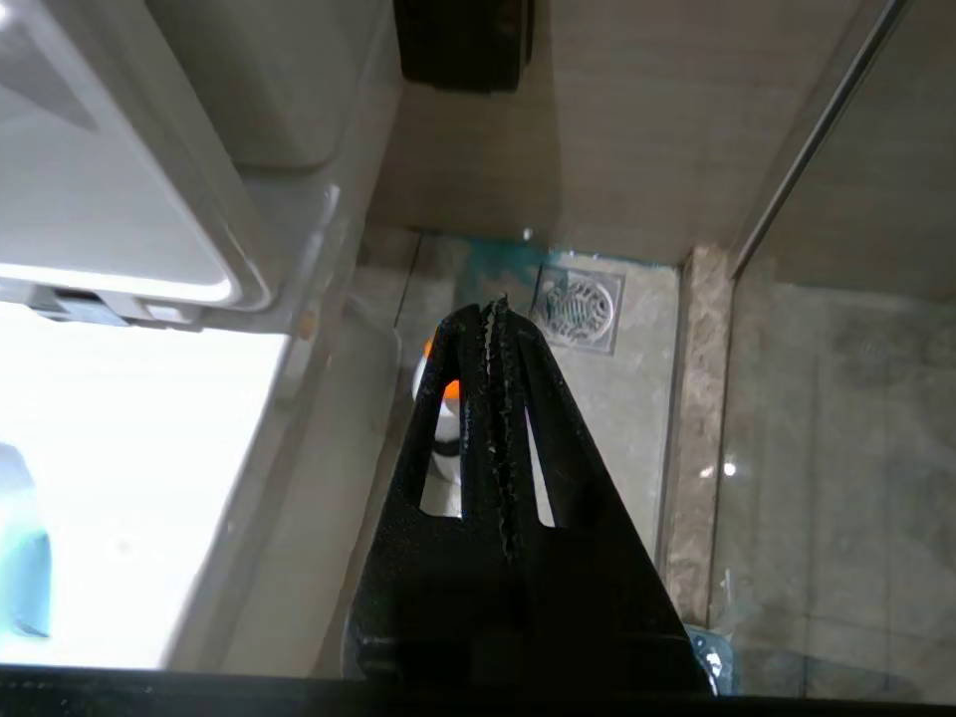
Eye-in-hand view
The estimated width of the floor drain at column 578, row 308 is 9.6 centimetres.
